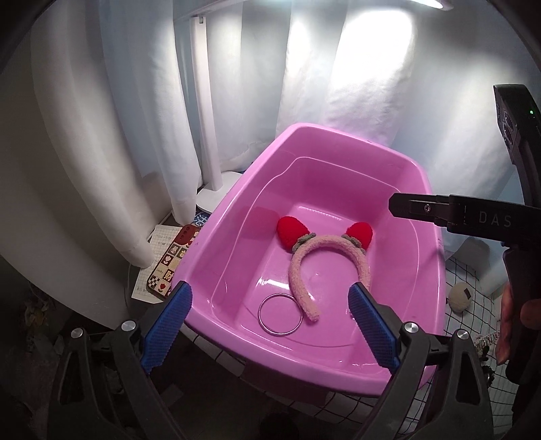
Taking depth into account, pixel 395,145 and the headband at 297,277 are 12.5 in apart.
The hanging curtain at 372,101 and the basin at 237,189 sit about 9.8 in from each other.
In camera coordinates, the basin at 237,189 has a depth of 8.7 in.
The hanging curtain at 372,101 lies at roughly 9.8 in from the camera.
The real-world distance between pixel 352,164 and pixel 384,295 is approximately 9.1 in.
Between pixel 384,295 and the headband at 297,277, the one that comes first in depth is pixel 384,295.
